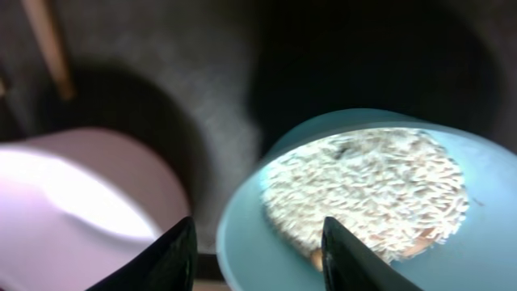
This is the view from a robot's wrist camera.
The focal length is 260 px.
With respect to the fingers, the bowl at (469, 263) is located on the right.
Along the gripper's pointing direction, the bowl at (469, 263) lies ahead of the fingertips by 15 millimeters.
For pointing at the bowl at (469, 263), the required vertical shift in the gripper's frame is down.
